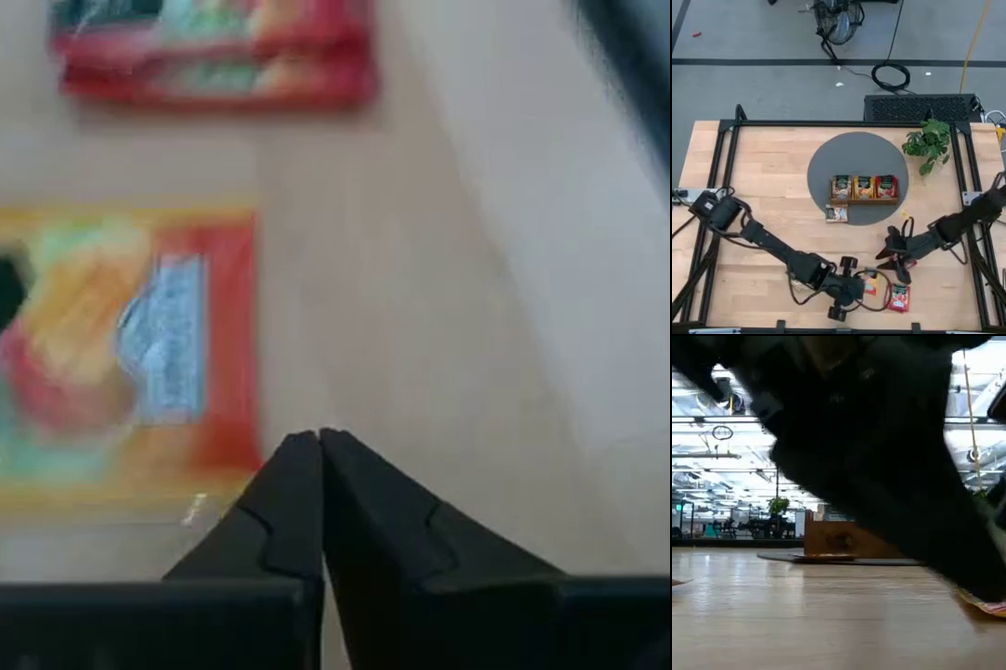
### Quick one: depth of the orange-yellow sachet at (58, 354)?
a. 29.4 in b. 8.9 in c. 4.9 in d. 16.1 in
c

### Work out whether, in its camera frame, the gripper shifts up or down to point straight at the orange-yellow sachet at (58, 354).
a. down b. up
b

### gripper to the orange-yellow sachet at (58, 354): go left or go right?
a. right b. left
b

